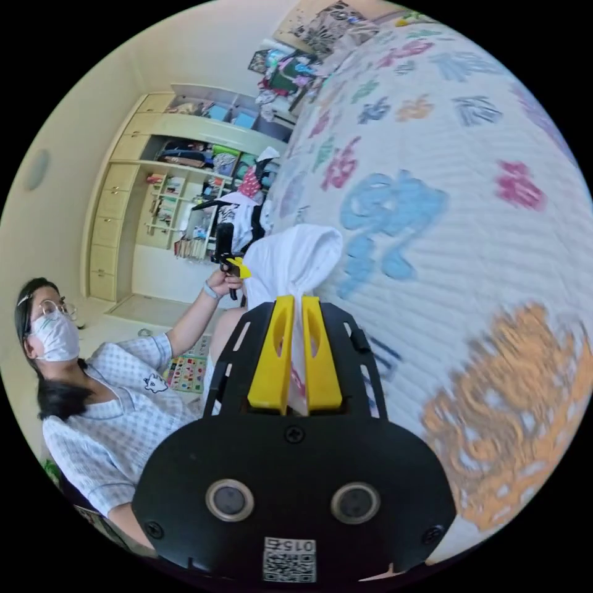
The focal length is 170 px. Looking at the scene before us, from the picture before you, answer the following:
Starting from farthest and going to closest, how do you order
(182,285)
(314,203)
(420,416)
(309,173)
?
1. (182,285)
2. (309,173)
3. (314,203)
4. (420,416)

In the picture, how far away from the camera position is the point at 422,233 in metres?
0.121

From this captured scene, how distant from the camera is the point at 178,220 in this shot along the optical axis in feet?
6.921

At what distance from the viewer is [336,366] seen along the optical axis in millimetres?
71

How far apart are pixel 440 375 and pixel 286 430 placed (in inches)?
4.44

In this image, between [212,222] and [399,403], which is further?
[212,222]

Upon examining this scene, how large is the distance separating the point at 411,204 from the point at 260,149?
8.542 ft

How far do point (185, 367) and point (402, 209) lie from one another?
1.798 meters

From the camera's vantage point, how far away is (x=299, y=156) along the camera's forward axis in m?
0.485

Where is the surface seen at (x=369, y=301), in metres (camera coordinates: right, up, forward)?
(0.076, -0.002, 0.166)

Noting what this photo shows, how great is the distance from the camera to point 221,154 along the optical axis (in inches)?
65.81

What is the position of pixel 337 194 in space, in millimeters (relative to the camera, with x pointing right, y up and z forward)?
(70, 171, 246)

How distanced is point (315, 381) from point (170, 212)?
2.933 meters

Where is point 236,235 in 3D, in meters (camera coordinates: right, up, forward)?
(-0.249, 0.279, 0.701)

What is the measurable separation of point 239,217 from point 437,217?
706mm

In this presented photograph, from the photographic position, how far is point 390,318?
0.457 ft

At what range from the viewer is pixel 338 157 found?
0.256 m

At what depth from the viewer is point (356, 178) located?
0.207 m

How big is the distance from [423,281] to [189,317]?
561mm

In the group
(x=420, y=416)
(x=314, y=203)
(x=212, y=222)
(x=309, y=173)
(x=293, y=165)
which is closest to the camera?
(x=420, y=416)

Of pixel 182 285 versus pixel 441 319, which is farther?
pixel 182 285

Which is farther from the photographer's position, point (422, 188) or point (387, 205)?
point (387, 205)

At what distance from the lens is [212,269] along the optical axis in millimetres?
2472
